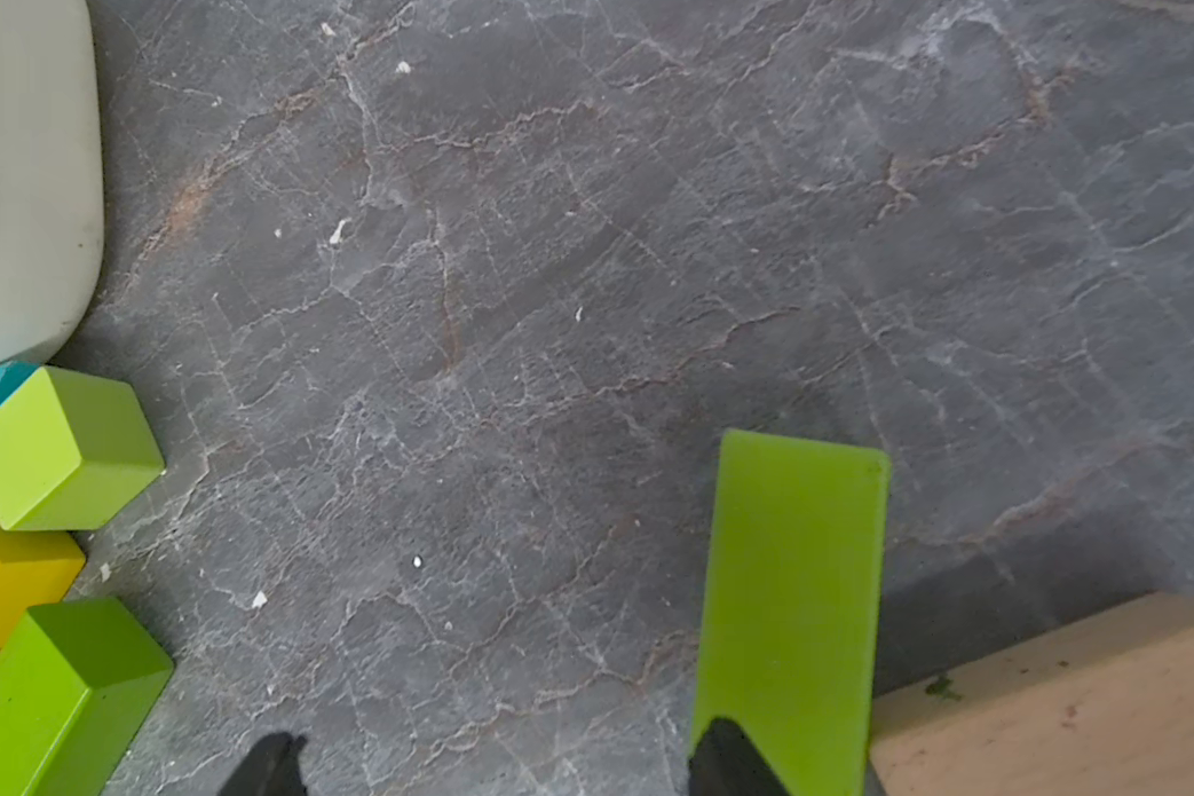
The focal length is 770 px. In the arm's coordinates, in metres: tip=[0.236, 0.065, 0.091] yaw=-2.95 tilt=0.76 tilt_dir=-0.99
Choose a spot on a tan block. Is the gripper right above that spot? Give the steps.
Tan block: pixel (1109, 759)
Where the gripper would land: (617, 685)
Error right in the image ≈ 0.081 m
Error up in the image ≈ -0.001 m
Image right, in the arm's axes = (cos(yaw), sin(yaw)) = (cos(-2.95), sin(-2.95)) = (-0.982, -0.190)
Image up, in the arm's axes = (-sin(yaw), cos(yaw)) = (0.190, -0.982)
Move = error right · image right + error up · image up = 0.081 · (-0.982, -0.190) + (-0.001) · (0.190, -0.982) = (-0.080, -0.014) m
Goal = tip + move = (0.236, 0.065) + (-0.080, -0.014) = (0.156, 0.051) m
Distance to move = √((-0.080)² + (-0.014)²) = 0.081 m
Lined up (within 0.02 m)? 0.081 ≥ 0.02, so no
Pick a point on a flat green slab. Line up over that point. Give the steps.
Flat green slab: pixel (792, 617)
Where the gripper would land: (617, 685)
Error right in the image ≈ 0.037 m
Error up in the image ≈ 0.016 m
Image right, in the arm's axes = (cos(yaw), sin(yaw)) = (cos(-2.95), sin(-2.95)) = (-0.982, -0.190)
Image up, in the arm's axes = (-sin(yaw), cos(yaw)) = (0.190, -0.982)
Move = error right · image right + error up · image up = 0.037 · (-0.982, -0.190) + 0.016 · (0.190, -0.982) = (-0.033, -0.023) m
Goal = tip + move = (0.236, 0.065) + (-0.033, -0.023) = (0.203, 0.042) m
Distance to move = √((-0.033)² + (-0.023)²) = 0.040 m
Already lined up (within 0.02 m)? 0.040 ≥ 0.02, so no
